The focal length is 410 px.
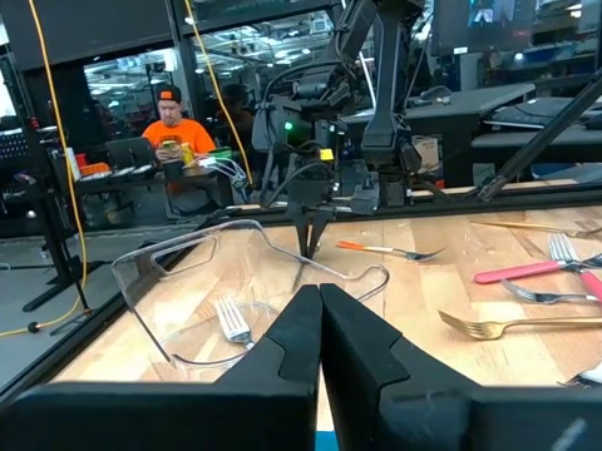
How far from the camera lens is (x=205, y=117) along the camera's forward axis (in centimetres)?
352.1

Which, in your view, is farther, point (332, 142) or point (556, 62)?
point (556, 62)

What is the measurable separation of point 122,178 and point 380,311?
2025 millimetres

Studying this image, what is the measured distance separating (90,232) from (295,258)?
3728 mm

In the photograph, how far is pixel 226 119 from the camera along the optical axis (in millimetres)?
3487

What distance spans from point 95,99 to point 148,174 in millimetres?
1836

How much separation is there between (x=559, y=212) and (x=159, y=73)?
344.6 centimetres

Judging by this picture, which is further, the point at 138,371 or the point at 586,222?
the point at 586,222

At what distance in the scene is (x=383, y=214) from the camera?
76.2cm

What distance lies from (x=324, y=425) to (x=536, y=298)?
10.82 inches

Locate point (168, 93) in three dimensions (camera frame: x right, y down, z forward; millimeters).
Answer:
(-945, -941, 2840)

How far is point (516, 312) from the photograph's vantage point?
1.386 feet

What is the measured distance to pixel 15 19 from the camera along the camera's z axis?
10.671 feet

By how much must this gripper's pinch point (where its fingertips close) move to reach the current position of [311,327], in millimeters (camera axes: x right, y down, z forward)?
(-2, -1, -32)

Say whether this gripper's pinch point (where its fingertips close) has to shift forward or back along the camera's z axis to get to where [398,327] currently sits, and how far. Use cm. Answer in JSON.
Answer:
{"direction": "forward", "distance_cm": 31.5}

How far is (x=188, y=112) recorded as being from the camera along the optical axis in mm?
3493

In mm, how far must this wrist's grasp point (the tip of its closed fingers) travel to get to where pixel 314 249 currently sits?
518

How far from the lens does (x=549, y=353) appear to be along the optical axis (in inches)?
14.14

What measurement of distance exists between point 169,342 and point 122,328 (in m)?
0.083

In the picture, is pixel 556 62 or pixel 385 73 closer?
pixel 385 73

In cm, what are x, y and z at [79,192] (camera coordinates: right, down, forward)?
(-123.5, -18.5, 218.7)

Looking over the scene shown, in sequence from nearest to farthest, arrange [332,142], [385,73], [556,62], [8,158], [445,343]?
[445,343], [332,142], [385,73], [8,158], [556,62]

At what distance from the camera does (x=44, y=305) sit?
2.642 m

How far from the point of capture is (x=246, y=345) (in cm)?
41.8

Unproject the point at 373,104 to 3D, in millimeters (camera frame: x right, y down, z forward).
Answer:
(120, -204, 694)

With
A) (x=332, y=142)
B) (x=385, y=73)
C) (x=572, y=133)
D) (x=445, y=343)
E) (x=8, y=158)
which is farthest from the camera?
(x=8, y=158)

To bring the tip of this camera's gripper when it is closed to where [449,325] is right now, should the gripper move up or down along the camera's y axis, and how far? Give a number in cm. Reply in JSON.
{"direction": "down", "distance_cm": 8.0}
